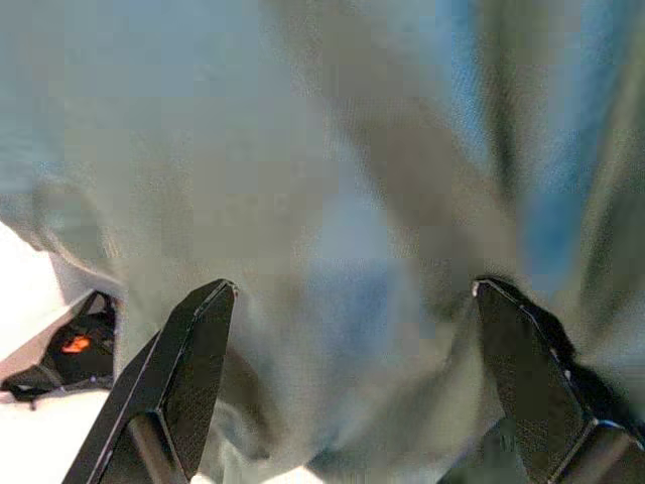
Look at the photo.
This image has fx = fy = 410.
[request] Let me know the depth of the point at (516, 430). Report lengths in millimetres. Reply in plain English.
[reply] From where the picture was taken, the point at (516, 430) is about 88 mm away.
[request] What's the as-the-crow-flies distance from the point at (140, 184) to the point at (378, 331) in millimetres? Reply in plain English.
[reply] The distance of the point at (140, 184) from the point at (378, 331) is about 78 mm.
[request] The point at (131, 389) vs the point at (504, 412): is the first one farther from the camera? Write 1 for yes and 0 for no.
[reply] 0
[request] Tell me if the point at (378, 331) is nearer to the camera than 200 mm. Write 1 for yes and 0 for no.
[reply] 1
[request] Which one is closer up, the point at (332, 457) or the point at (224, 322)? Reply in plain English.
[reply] In the comparison between the point at (332, 457) and the point at (224, 322), the closer to the camera is the point at (224, 322).
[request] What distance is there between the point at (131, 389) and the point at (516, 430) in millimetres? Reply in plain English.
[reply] The straight-line distance between the point at (131, 389) and the point at (516, 430) is 78 mm.
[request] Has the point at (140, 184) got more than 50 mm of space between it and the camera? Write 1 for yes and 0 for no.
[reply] 1
